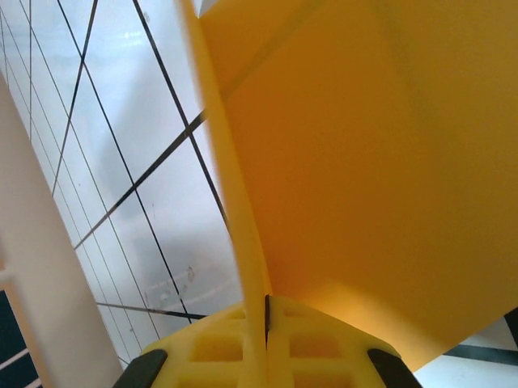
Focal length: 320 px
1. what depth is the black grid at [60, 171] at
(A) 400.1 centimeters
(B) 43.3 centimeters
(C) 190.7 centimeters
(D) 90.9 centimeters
B
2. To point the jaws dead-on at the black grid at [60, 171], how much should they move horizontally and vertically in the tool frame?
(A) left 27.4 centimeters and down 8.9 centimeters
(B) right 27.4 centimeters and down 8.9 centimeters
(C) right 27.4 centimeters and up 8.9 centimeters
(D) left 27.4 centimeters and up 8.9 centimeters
A
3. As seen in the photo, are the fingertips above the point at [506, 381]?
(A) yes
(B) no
A
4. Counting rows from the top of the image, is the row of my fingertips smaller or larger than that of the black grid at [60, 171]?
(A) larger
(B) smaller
A
